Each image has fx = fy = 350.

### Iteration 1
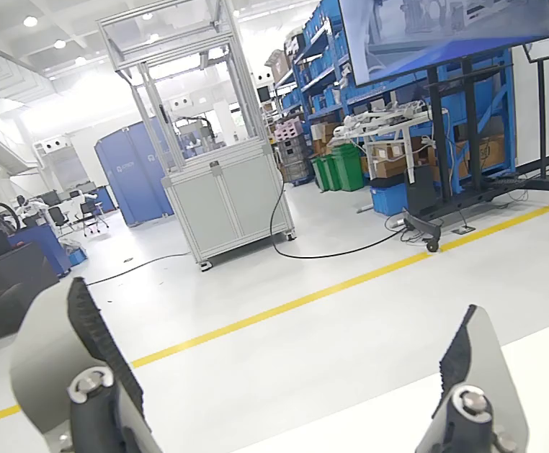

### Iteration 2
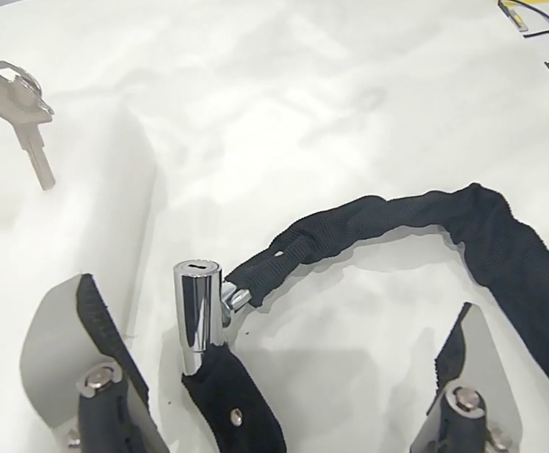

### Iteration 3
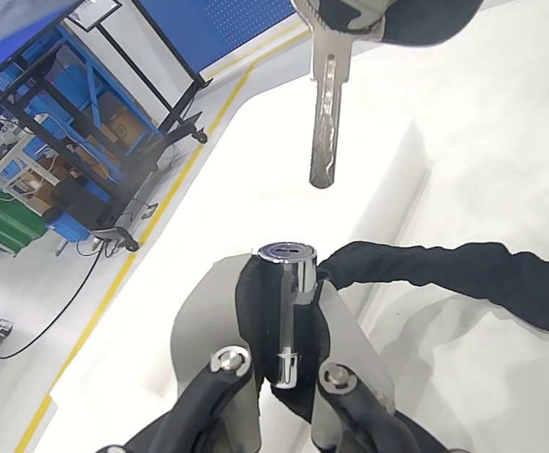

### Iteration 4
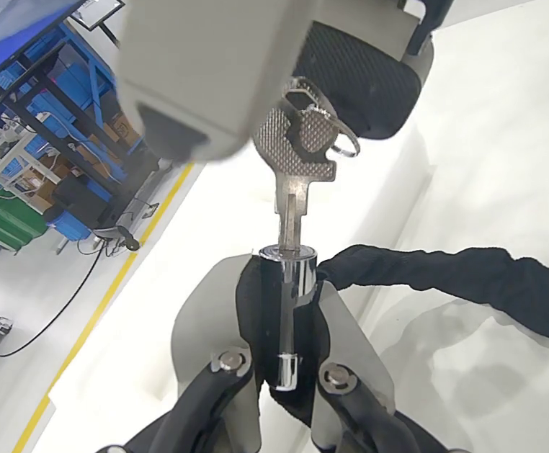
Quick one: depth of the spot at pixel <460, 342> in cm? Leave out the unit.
18
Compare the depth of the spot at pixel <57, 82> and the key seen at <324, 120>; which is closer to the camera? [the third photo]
key seen at <324, 120>
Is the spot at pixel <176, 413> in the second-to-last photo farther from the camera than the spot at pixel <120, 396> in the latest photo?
No.
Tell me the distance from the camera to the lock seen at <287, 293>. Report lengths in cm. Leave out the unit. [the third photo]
11
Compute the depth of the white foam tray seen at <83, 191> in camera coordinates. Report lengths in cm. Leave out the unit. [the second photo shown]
17
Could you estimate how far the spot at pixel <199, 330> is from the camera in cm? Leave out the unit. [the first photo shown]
207
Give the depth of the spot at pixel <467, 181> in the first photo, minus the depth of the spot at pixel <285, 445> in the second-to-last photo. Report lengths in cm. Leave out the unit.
264
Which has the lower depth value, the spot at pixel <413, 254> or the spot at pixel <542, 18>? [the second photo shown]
spot at pixel <413, 254>
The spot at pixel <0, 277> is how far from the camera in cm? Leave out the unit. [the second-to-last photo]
372
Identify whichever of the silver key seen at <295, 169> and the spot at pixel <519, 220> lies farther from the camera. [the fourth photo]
spot at pixel <519, 220>
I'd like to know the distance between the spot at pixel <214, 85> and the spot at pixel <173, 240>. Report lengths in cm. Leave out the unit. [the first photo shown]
189
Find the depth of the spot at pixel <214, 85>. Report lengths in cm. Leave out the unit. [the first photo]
398
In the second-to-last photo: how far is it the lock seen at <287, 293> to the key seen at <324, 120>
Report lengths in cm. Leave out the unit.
5
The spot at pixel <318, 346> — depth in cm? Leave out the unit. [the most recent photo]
10
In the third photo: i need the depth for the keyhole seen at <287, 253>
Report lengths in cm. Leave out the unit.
11
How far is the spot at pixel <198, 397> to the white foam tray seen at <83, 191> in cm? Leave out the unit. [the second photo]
11
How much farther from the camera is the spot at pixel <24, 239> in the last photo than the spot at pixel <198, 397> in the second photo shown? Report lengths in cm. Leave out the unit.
388
